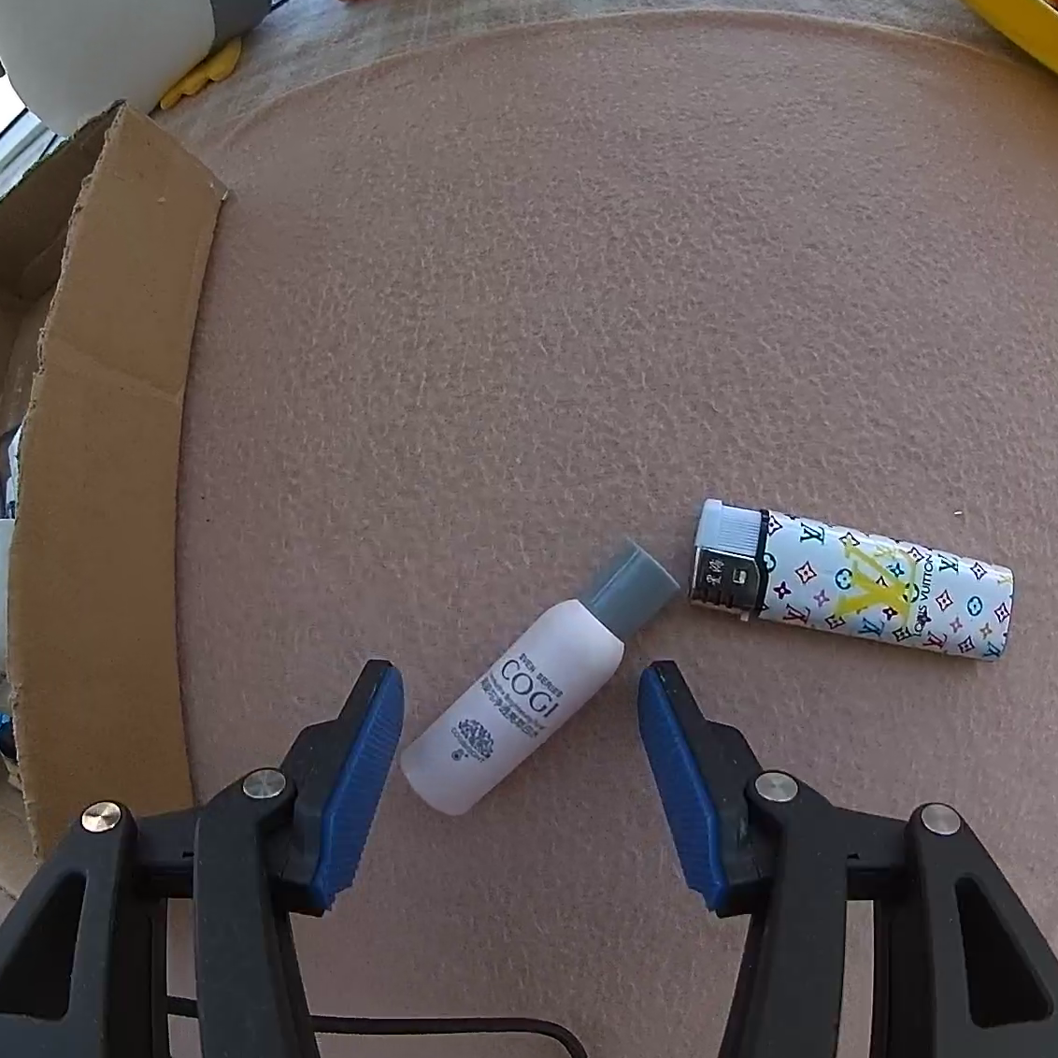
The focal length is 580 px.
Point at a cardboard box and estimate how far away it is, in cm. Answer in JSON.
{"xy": [61, 324], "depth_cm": 11.0}
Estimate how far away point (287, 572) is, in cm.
15.2
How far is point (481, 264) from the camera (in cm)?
15.2
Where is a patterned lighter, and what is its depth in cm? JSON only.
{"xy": [757, 565], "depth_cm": 11.5}
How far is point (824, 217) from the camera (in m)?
0.130
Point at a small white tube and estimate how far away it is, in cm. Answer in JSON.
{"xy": [570, 650], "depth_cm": 11.4}
